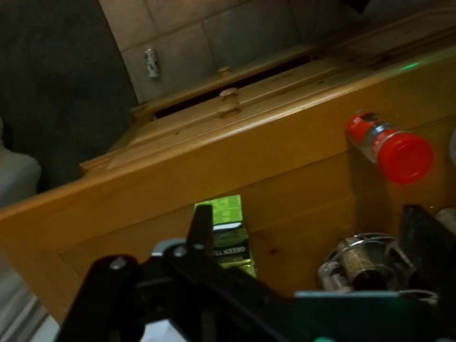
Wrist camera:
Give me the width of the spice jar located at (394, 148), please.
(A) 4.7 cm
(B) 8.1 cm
A
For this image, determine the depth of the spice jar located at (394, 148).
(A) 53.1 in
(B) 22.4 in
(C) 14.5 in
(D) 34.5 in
C
